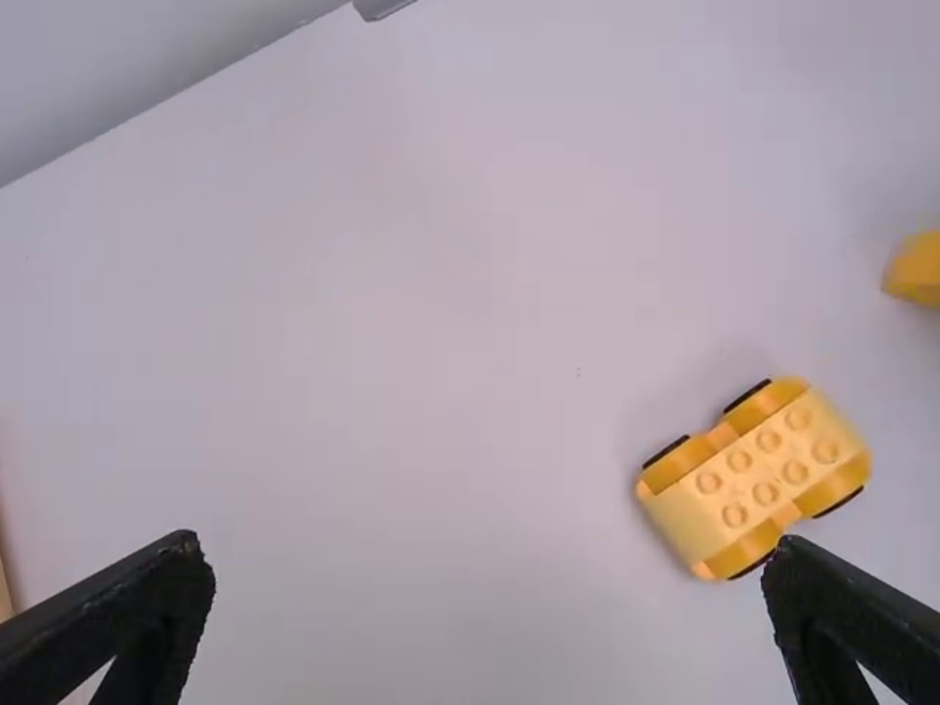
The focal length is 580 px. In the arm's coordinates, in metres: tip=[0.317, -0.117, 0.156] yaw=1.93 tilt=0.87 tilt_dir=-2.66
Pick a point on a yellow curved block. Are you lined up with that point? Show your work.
Yellow curved block: at (912, 278)
Where the gripper would land if it went straight down: (542, 589)
Error right in the picture: about 0.190 m
Error up in the picture: about 0.140 m
Picture right, in the arm's axes = (cos(yaw), sin(yaw)) = (cos(1.93), sin(1.93)) = (-0.352, 0.936)
Picture up, in the arm's axes = (-sin(yaw), cos(yaw)) = (-0.936, -0.352)
Move = error right * picture right + error up * picture up = 0.190 * (-0.352, 0.936) + 0.140 * (-0.936, -0.352) = (-0.198, 0.129) m
Goal = tip + move = (0.317, -0.117) + (-0.198, 0.129) = (0.119, 0.012) m
Distance to move = sqrt((-0.198)^2 + 0.129^2) = 0.236 m
Lined up (within 0.02 m)? 0.236 >= 0.02, so no
